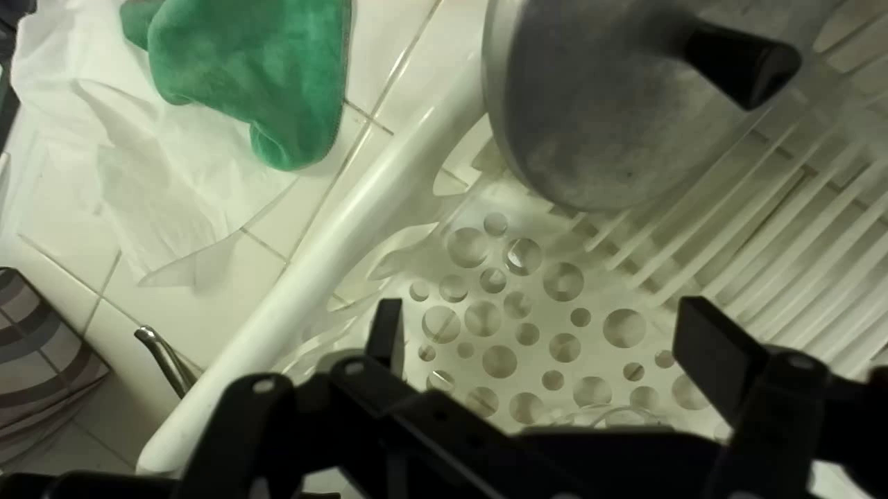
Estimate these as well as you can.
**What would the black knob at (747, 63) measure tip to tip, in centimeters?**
3.4

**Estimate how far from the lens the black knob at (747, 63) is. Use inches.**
6.2

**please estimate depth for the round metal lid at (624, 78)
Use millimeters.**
178

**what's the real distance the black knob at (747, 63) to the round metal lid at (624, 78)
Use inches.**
1.5

